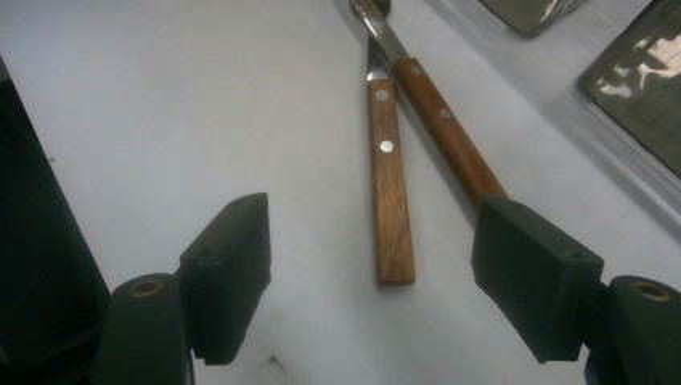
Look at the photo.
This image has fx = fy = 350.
Estimate the physical length of the wooden handle @ (395, 273) from the picture. Tell me briefly.
9.6 centimetres, roughly.
what depth is the wooden handle @ (395, 273) at
Answer in a sentence.
It's 14.3 centimetres away.
Do you know how wide the wooden handle @ (395, 273) is? Answer in a sentence.
I'd say 1.3 centimetres.
